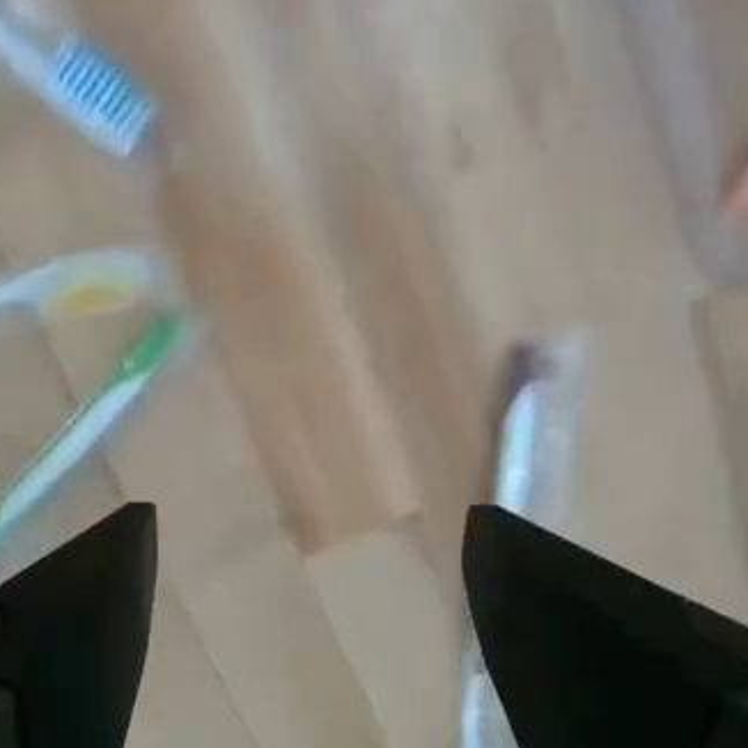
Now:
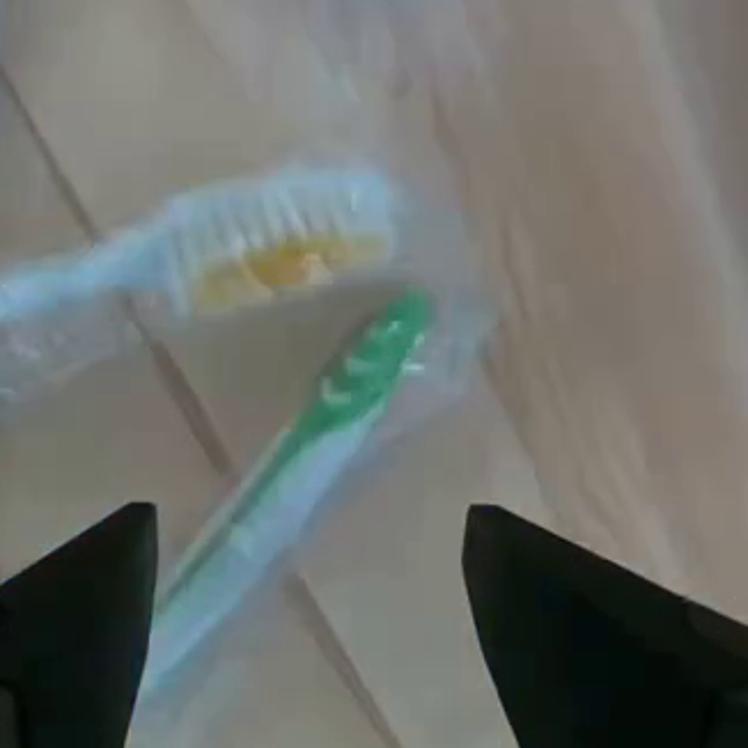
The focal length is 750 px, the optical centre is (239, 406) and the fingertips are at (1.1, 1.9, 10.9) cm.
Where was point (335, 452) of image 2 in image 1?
[128, 391]
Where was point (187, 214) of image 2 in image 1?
[59, 268]
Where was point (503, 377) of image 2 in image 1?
[216, 357]
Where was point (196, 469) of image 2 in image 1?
[54, 399]
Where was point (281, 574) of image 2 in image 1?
[94, 454]
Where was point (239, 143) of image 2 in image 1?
[86, 233]
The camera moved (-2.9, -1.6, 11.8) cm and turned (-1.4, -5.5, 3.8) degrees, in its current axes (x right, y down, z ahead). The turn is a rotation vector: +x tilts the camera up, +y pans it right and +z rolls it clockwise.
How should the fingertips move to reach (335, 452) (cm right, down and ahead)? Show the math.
Same point in image 1: (128, 391)
Lens distortion: small
With the camera's turn undone = (128, 391) rotated by (1.4, 5.5, -3.8) degrees = (199, 378)
Parallax in x = 199 - 335 = -136 px
Pixels from centre = 199 - 239 = -40 px
Depth = (focal length * move right - pixels from centre * move ahead) / parallax = (750 * (-2.9) - (-40) * 11.8) / (-136) = (-2175 - (-472)) / (-136) = -1703 / (-136) = 12.5 cm
Right of the camera = (x - centre x) * depth / focal length = (335 - 239) * 12.5 / 750 = 1.6 cm
Down from the camera = (y - centre y) * depth / focal length = (452 - 406) * 12.5 / 750 = 0.8 cm
From the fingertips = (right, down, depth) - fingertips = (1.6, 0.8, 12.5) - (1.1, 1.9, 10.9) = (0.5, -1.1, 1.6) cm
Would closing now pinch that exact spot? no
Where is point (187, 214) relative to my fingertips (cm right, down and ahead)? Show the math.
Same point in image 1: (59, 268)
Lens distortion: too large to triangulate
Depth by eye ~ 11.4 cm
Right of the camera = (x - centre x) * depth / focal length = (187 - 239) * 11.4 / 750 = -0.8 cm
Down from the camera = (y - centre y) * depth / focal length = (214 - 406) * 11.4 / 750 = -2.9 cm
From the fingertips = (right, down, depth) - fingertips = (-0.8, -2.9, 11.4) - (1.1, 1.9, 10.9) = (-1.9, -4.8, 0.5) cm
Would closing now pinch that exact spot? no
